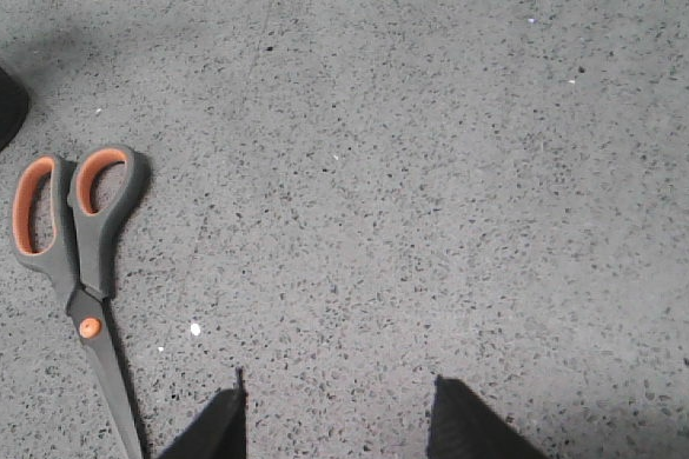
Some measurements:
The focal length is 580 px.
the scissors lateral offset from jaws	Left by 0.132 m
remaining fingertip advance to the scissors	0.183 m
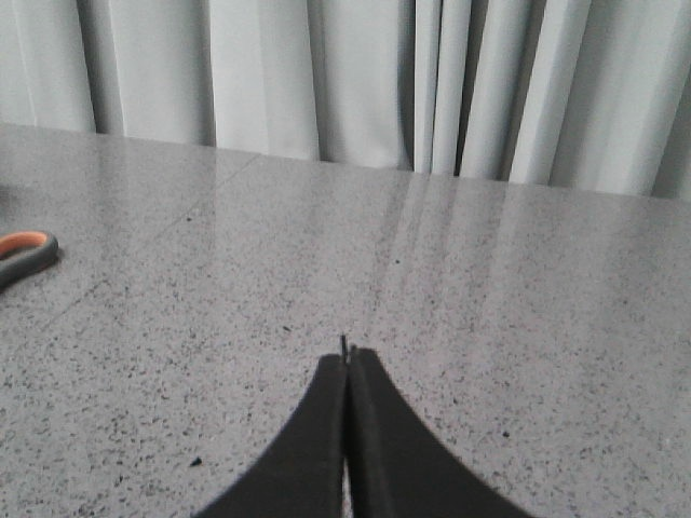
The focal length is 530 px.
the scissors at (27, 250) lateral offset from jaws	Left by 0.214 m
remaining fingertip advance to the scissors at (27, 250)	0.240 m
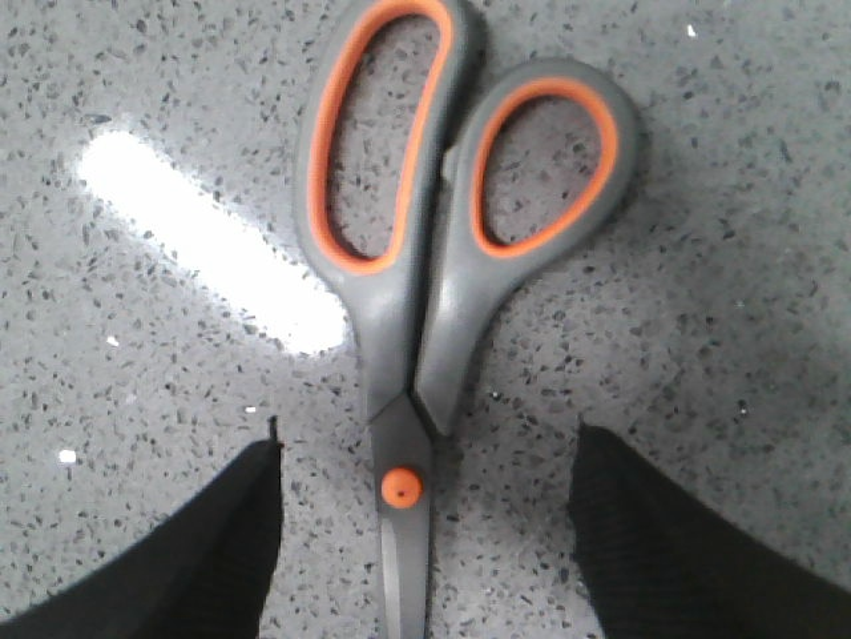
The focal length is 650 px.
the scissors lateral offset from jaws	Left by 0.002 m
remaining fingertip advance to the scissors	0.050 m
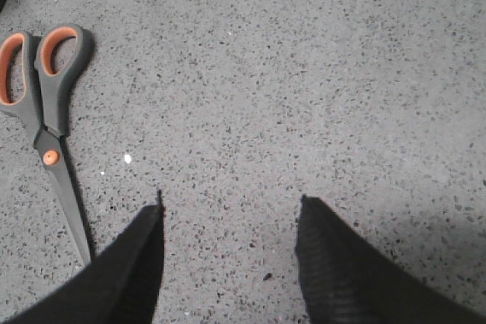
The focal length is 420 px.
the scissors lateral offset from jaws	Left by 0.132 m
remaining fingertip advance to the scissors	0.185 m
